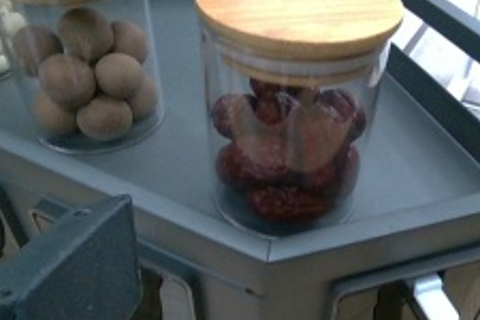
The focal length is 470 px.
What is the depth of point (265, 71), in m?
0.13
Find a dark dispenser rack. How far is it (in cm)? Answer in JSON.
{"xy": [259, 301], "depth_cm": 14.7}
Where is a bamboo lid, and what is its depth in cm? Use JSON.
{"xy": [299, 13], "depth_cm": 12.8}
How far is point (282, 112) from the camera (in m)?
0.14
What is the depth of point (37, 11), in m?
0.16
